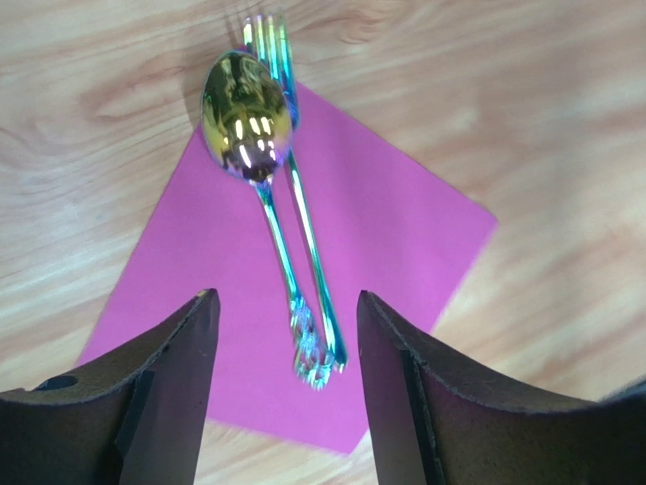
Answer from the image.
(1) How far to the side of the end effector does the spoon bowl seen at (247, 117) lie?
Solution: left 0.018 m
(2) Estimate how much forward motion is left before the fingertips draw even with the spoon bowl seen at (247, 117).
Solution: ~0.077 m
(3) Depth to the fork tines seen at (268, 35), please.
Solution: ~0.213 m
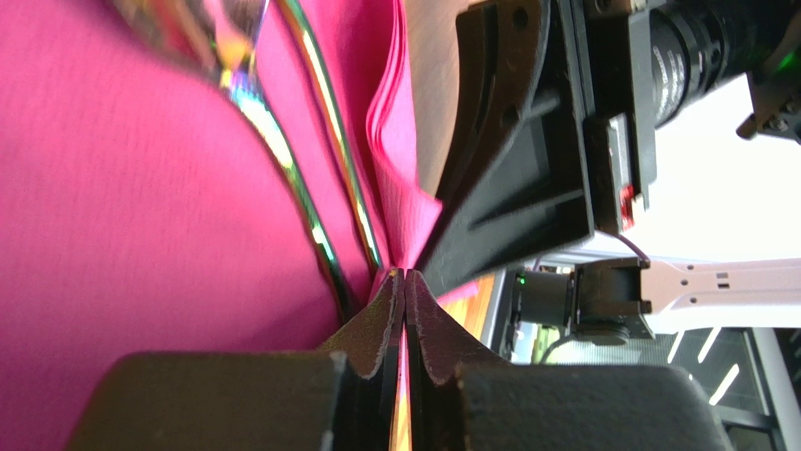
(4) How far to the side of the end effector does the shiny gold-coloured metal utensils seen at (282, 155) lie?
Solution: left 0.027 m
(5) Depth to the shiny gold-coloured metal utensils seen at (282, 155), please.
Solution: ~0.091 m
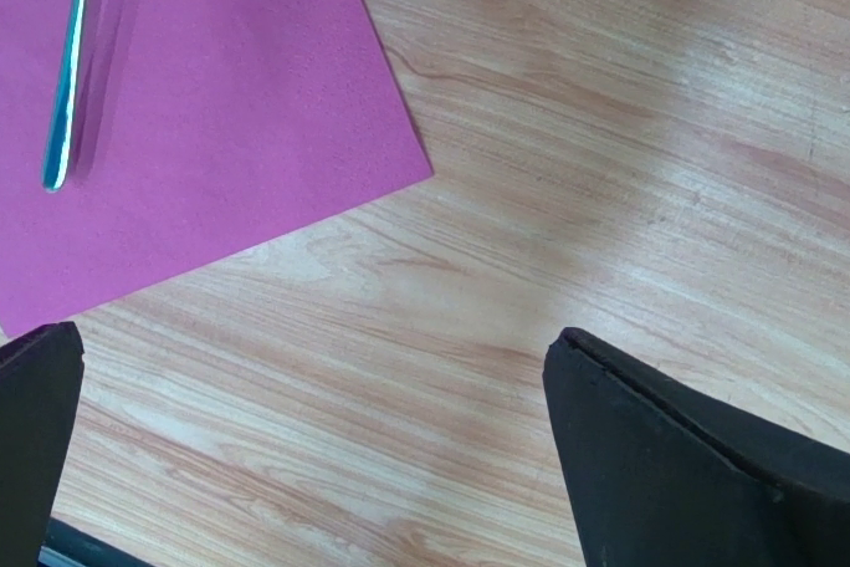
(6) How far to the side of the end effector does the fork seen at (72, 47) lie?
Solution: left 0.088 m
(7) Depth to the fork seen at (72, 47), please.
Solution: ~0.296 m
